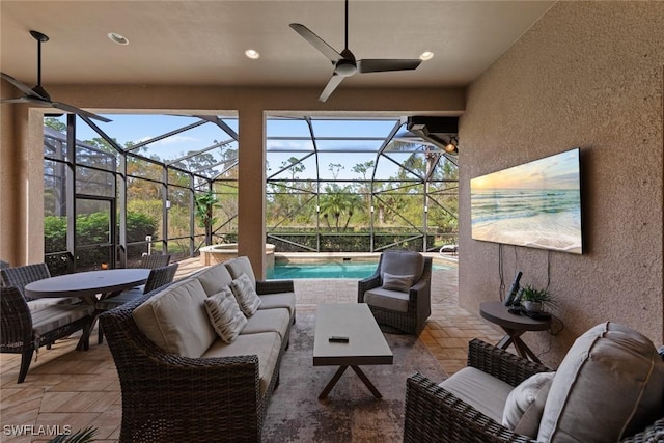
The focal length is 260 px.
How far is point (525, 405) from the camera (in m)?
1.100
